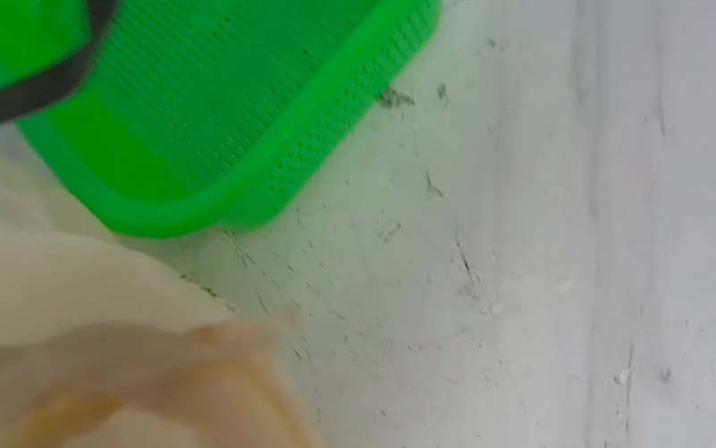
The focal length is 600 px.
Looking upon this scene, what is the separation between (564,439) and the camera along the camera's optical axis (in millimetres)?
287

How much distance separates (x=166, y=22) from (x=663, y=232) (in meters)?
0.359

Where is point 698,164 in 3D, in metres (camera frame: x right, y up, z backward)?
(0.176, 0.029, -0.313)

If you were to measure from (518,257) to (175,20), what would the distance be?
0.976ft

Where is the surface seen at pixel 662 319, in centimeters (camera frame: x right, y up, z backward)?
(14.6, -4.2, -29.2)

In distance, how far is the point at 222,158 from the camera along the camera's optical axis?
1.282ft

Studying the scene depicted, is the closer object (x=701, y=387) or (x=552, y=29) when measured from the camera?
(x=701, y=387)

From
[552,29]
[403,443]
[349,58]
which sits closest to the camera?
[349,58]

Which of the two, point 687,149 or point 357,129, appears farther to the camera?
point 357,129

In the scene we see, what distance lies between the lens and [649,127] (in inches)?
12.85

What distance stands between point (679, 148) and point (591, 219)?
2.29 inches

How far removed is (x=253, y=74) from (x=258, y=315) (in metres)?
0.155

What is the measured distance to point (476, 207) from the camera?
0.338 m

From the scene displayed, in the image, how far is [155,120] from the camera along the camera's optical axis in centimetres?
41.6

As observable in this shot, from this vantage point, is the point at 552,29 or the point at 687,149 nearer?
the point at 687,149

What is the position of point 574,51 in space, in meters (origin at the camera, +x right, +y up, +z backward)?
(0.127, 0.096, -0.354)

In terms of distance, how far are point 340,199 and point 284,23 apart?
0.133 meters

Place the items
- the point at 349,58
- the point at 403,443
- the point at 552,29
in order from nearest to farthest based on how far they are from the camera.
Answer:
the point at 349,58 → the point at 403,443 → the point at 552,29

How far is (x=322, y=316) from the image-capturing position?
34.1 cm

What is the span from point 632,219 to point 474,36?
0.468 feet

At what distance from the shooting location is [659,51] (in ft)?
1.115

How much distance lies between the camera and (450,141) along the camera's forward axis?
0.356m

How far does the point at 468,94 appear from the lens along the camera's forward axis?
363mm
